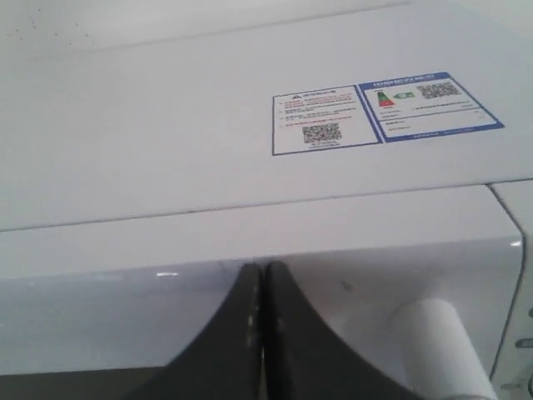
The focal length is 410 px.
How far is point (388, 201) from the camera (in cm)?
13.4
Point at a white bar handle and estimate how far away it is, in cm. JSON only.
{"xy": [433, 334], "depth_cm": 11.5}
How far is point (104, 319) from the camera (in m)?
0.134
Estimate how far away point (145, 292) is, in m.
0.127
